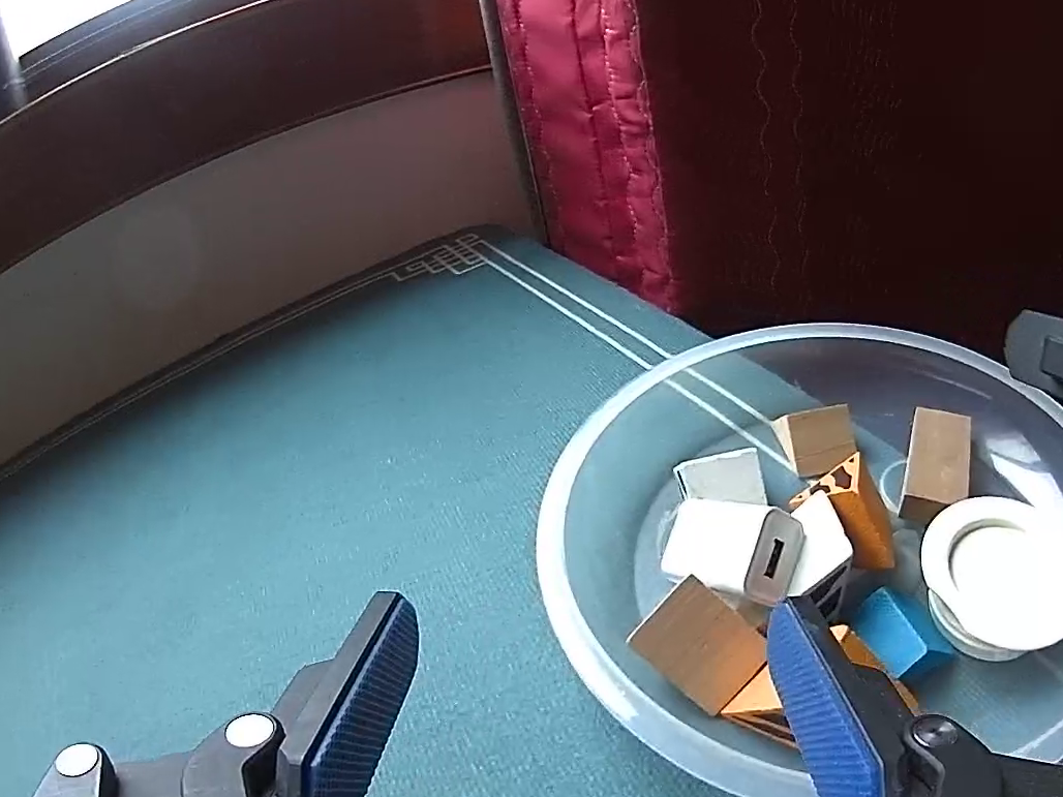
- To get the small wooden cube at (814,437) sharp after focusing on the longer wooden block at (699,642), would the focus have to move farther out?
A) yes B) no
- A) yes
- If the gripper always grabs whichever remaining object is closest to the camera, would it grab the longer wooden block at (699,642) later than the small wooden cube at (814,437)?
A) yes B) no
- B) no
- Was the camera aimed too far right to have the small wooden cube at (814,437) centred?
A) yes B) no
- B) no
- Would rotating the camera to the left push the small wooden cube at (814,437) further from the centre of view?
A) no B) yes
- B) yes
